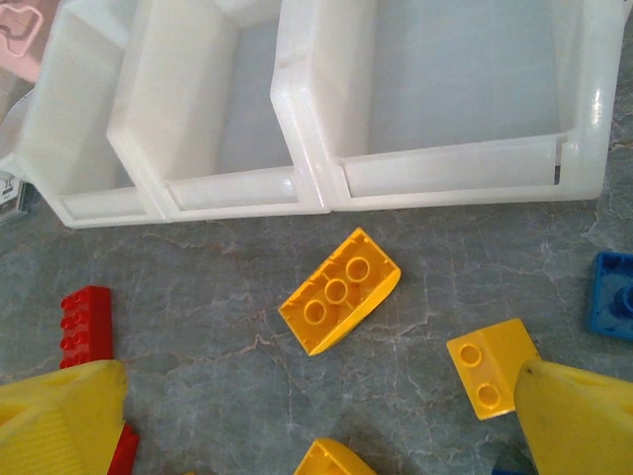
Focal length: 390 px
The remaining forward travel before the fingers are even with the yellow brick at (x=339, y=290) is ten centimetres.
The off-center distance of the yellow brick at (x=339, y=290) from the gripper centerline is one centimetre to the right.
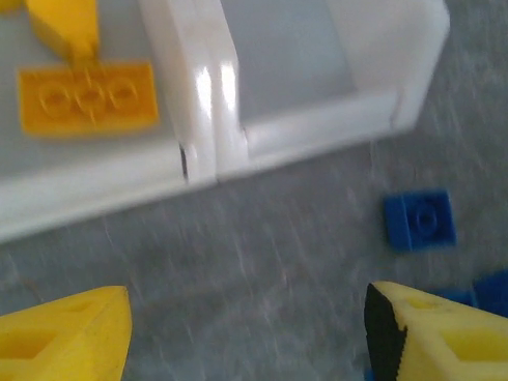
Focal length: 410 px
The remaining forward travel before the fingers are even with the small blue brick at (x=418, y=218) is thirteen centimetres.
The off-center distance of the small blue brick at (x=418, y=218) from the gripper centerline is ten centimetres to the right.
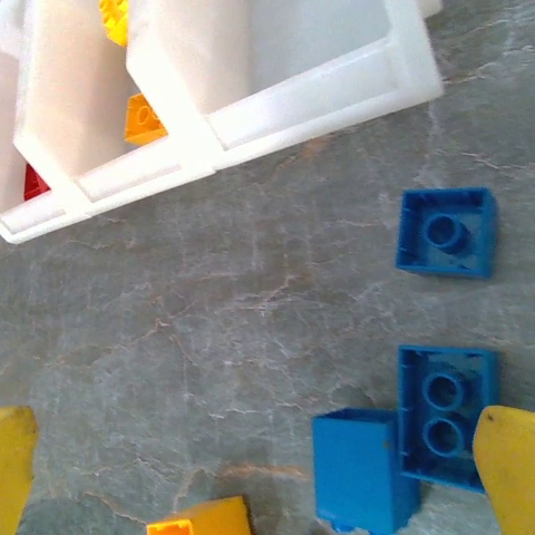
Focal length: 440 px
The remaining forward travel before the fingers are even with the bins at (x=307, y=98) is thirteen centimetres.
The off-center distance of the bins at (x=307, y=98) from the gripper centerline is two centimetres to the right.
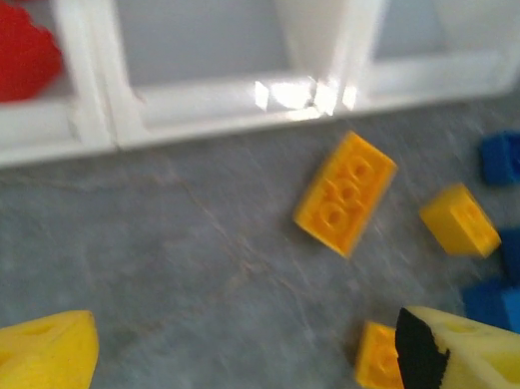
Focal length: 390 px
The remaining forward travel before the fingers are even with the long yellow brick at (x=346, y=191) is thirteen centimetres.
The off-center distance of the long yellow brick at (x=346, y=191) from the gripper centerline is six centimetres to the right.
